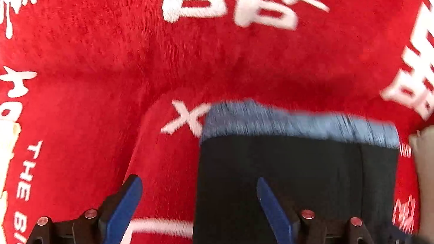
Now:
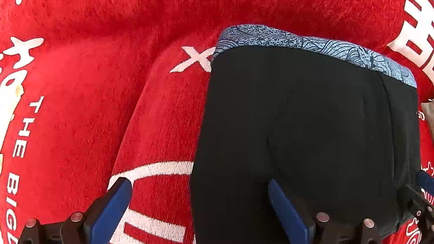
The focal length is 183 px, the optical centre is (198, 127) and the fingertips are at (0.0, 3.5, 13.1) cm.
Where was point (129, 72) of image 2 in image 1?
[121, 126]
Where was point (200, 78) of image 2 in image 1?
[189, 144]
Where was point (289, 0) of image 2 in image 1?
[284, 63]
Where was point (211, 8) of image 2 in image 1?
[202, 68]
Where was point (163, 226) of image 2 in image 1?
out of view
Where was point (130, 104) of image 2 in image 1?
[123, 161]
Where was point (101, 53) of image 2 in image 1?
[94, 100]
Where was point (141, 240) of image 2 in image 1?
out of view
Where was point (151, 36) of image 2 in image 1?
[141, 88]
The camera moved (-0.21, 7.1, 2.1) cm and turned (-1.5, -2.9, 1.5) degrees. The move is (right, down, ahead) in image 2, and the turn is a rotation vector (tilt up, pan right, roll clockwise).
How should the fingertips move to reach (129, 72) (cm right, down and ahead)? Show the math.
In image 1: (121, 126)
Lens distortion: too large to triangulate
Depth by eye: about 23.2 cm
Right of the camera: about -9.5 cm
Down from the camera: about -7.8 cm
Offset = (right, down, depth) - fingertips = (-9.5, -7.8, 23.2) - (0.0, 3.5, 13.1) = (-9.5, -11.3, 10.1) cm
Would closing now pinch that exact spot? no
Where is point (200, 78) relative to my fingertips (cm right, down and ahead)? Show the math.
In image 1: (189, 144)
Lens distortion: small
Without the rotation = (189, 144) rotated by (1.5, 2.9, -1.5) degrees = (199, 139)
Shift in y = 139 - 78 = 61 px
Pixels from centre = 139 - 127 = 12 px
Depth = (focal length * move down - pixels from centre * move ahead) / shift = (183 * 7.1 - 12 * 2.1) / 61 = (1299.3 - 25.2) / 61 = 1274.1 / 61 = 20.9 cm
Right of the camera = (x - centre x) * depth / focal length = (200 - 198) * 20.9 / 183 = 0.2 cm
Down from the camera = (y - centre y) * depth / focal length = (78 - 127) * 20.9 / 183 = -5.6 cm
Offset = (right, down, depth) - fingertips = (0.2, -5.6, 20.9) - (0.0, 3.5, 13.1) = (0.2, -9.1, 7.8) cm
Would closing now pinch that exact spot? no
